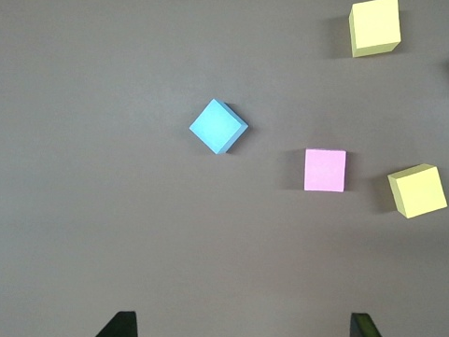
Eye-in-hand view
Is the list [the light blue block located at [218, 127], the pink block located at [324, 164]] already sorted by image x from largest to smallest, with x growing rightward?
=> no
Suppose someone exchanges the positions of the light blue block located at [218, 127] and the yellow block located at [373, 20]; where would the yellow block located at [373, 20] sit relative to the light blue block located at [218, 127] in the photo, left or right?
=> left
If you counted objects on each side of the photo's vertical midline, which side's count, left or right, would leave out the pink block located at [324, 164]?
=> left
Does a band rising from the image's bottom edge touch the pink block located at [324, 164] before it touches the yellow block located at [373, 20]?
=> yes
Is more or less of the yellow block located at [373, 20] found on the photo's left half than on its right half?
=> less
